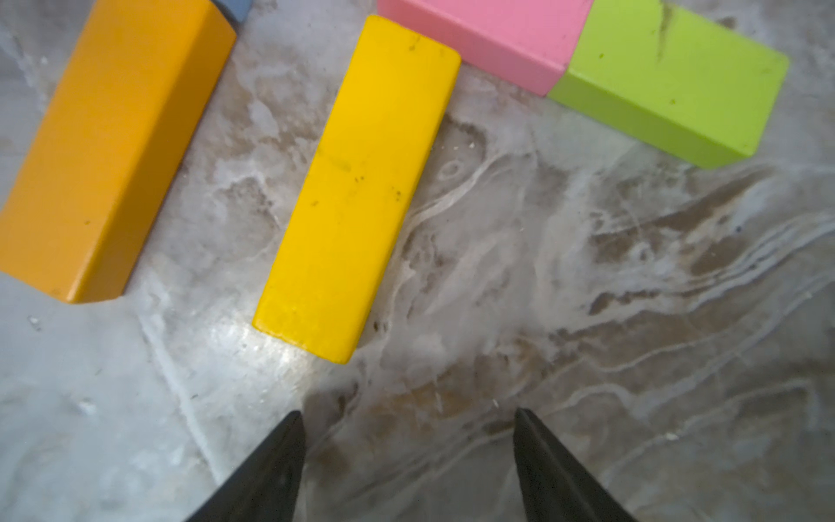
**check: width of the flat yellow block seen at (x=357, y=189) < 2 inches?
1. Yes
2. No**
1.

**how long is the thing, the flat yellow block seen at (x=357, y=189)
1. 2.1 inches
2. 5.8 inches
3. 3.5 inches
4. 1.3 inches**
3.

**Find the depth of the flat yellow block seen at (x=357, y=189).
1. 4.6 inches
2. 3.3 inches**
2.

